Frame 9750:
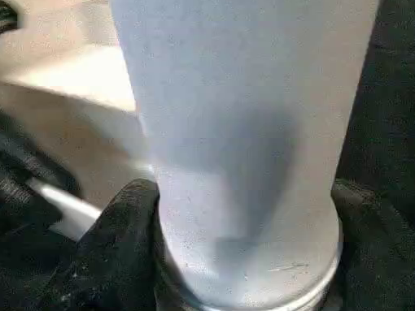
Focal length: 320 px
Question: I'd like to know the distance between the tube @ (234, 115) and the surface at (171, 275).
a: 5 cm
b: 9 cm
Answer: a

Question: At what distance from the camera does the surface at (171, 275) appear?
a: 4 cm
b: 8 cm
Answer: b

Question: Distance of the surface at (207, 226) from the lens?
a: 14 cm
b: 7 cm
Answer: b

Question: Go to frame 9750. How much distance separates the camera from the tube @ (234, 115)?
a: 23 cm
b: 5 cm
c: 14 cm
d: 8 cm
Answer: b

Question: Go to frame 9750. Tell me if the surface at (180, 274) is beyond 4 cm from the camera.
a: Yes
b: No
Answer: a

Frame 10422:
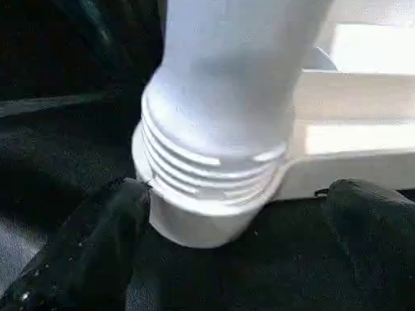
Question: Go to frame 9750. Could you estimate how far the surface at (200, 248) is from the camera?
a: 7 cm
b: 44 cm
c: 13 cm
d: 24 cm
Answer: a

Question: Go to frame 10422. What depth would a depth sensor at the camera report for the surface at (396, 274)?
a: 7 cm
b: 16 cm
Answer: a

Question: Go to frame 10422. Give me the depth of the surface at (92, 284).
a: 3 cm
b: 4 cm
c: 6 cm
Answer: c

